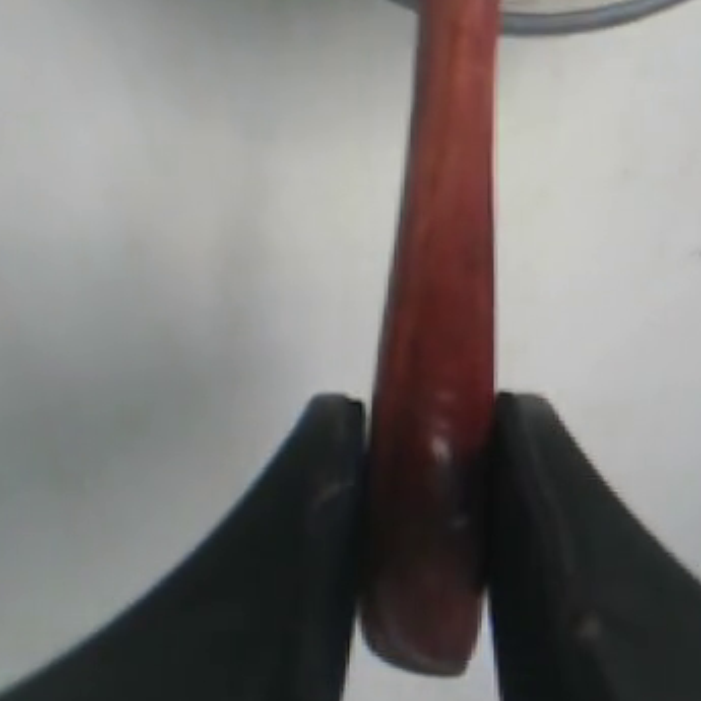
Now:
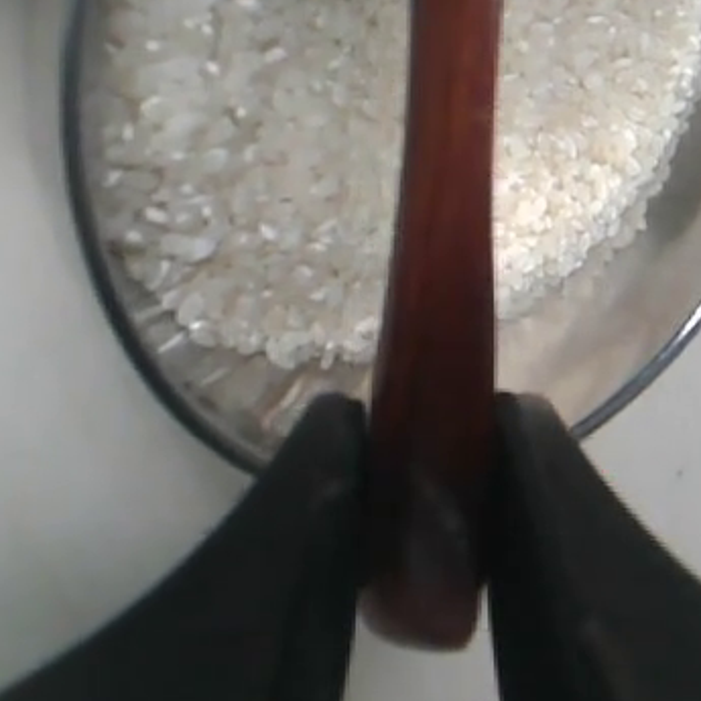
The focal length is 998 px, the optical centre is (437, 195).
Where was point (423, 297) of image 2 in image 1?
moved
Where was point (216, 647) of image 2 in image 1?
on the gripper
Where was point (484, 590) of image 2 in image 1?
on the gripper
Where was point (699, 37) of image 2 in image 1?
out of view
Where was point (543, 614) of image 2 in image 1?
on the gripper
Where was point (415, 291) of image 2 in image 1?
moved
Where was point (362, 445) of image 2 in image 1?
on the gripper
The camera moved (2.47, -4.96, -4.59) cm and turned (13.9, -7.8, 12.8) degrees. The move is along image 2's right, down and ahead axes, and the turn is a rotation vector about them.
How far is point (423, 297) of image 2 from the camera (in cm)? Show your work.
Same point in image 1: it moved, so can't triangulate
Estimated depth ≈ 9.8 cm
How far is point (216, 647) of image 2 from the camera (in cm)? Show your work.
Same point in image 1: it moves with the camera, so can't triangulate
Estimated depth ≈ 6.8 cm
